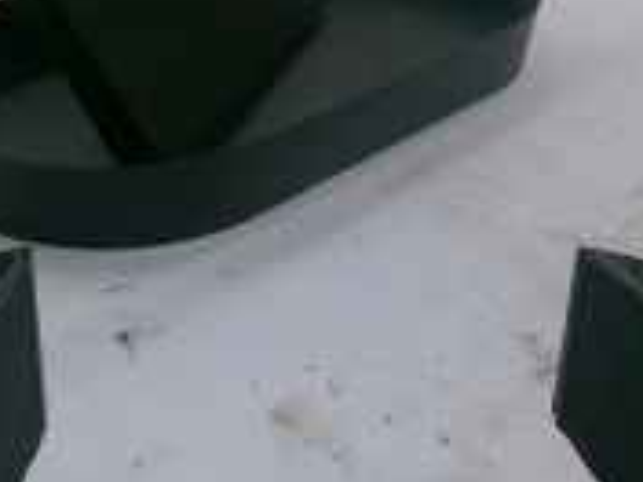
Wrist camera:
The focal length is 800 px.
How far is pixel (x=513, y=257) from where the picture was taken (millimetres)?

approximately 261 millimeters

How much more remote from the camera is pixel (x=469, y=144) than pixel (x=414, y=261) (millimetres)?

approximately 64 millimeters

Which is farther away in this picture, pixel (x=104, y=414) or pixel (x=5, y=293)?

pixel (x=104, y=414)

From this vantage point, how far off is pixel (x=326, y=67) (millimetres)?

approximately 363 millimeters

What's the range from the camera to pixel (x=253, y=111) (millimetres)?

approximately 326 millimeters

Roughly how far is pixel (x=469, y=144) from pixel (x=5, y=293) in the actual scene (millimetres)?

approximately 249 millimeters

